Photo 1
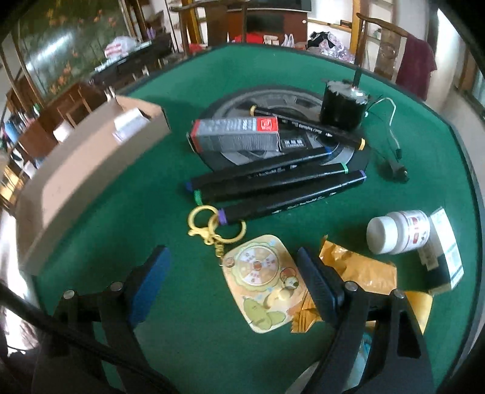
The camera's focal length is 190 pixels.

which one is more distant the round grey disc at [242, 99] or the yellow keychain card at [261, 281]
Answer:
The round grey disc.
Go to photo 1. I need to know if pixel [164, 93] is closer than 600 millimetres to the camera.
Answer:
Yes.
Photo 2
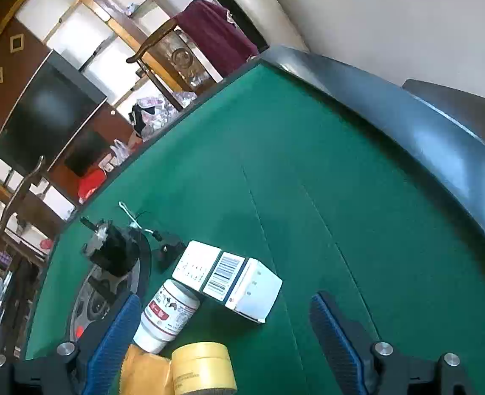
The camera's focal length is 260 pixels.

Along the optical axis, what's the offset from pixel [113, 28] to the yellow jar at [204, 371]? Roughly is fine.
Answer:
-1368 millimetres.
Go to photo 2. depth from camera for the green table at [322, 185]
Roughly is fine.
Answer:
212 millimetres.
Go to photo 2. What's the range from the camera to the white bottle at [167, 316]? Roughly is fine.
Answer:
179 millimetres.
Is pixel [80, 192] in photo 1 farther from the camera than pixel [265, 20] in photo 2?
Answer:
No.
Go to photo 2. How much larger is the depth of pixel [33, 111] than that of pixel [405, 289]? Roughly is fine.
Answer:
1471 millimetres.
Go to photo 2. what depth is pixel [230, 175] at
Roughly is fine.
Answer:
302 millimetres.
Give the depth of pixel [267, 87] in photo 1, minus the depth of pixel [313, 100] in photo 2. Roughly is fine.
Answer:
-42 millimetres.
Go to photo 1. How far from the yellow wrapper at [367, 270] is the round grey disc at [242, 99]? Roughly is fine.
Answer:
255 millimetres.
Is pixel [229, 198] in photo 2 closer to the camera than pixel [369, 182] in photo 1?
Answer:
No.
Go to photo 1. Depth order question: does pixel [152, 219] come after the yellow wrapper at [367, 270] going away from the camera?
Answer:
Yes.
